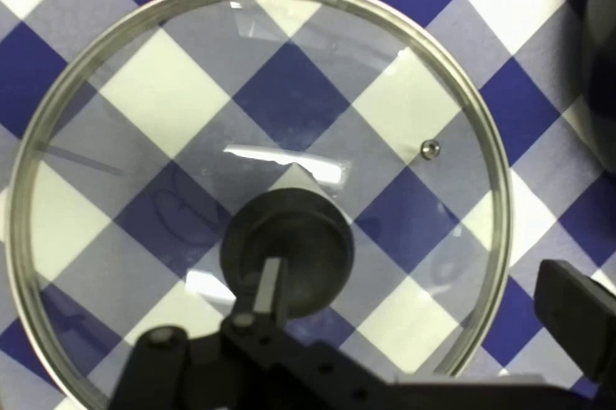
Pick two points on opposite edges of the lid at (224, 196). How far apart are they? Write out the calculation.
True span ≈ 25.3 cm
Edges: (8, 223), (506, 162)
Span in the image = sqrt((506 - 8)^2 + (223 - 162)^2) = 502 px
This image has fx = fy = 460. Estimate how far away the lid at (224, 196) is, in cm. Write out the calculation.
Depth = focal length * true span / span in the image = 460 * 25.3 / 502 = 23.2 cm
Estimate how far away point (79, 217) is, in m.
0.224
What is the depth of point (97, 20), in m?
0.213
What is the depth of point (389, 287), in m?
0.258
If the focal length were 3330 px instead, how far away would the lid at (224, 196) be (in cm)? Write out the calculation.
Depth = focal length * true span / span in the image = 3330 * 25.3 / 502 = 167.8 cm
